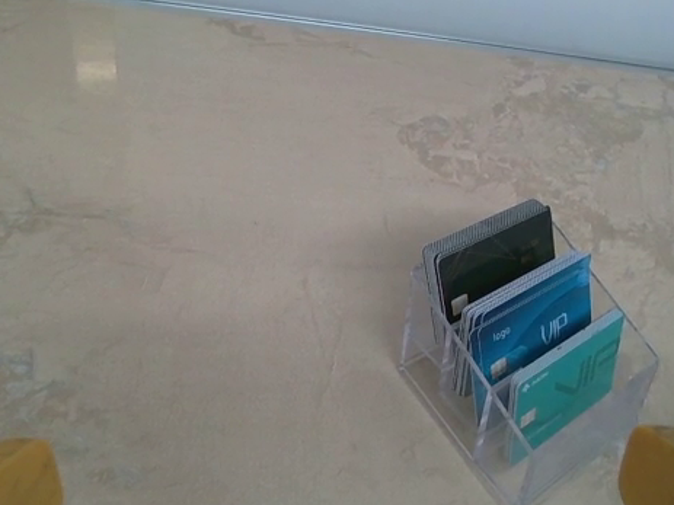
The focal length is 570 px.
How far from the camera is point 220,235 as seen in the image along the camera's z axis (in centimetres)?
35.3

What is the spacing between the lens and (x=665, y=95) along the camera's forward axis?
1.894 feet

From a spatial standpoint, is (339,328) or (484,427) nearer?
(484,427)

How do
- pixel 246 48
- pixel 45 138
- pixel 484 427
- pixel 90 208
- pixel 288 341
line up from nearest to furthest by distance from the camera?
1. pixel 484 427
2. pixel 288 341
3. pixel 90 208
4. pixel 45 138
5. pixel 246 48

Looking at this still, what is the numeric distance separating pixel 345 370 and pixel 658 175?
347mm

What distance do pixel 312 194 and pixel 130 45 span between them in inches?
8.30

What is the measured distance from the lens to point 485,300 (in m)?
0.271

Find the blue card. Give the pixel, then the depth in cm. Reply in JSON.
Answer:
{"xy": [532, 328], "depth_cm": 28.7}

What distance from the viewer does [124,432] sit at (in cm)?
26.6

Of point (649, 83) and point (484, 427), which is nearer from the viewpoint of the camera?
point (484, 427)

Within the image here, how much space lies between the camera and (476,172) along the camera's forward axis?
440 mm

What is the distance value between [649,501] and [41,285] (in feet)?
0.997

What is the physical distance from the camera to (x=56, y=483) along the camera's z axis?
95mm

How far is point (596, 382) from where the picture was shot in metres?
0.309

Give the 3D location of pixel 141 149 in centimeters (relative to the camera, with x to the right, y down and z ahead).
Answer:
(-13.4, -7.1, 38.7)

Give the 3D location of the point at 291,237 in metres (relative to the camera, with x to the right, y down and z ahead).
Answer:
(-0.029, -0.009, 0.362)

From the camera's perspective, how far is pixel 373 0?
2.037ft

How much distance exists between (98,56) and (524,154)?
0.352 m
